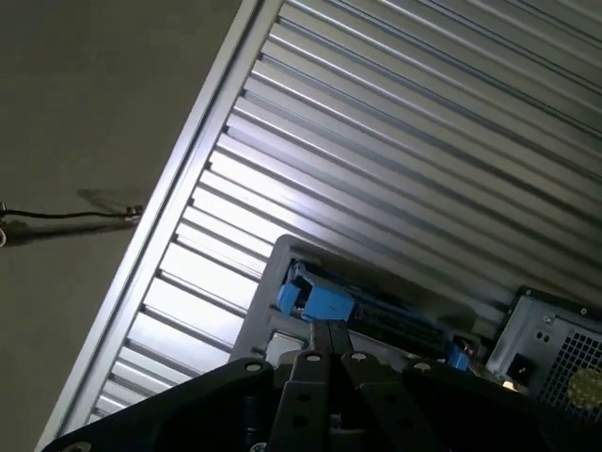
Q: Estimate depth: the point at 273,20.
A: Looks like 36.5 cm.
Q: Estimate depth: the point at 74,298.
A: Looks like 114.3 cm.
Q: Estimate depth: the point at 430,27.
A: Looks like 36.5 cm.
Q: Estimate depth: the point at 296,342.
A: Looks like 35.9 cm.
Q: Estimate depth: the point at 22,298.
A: Looks like 114.1 cm.
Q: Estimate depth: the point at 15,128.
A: Looks like 113.1 cm.
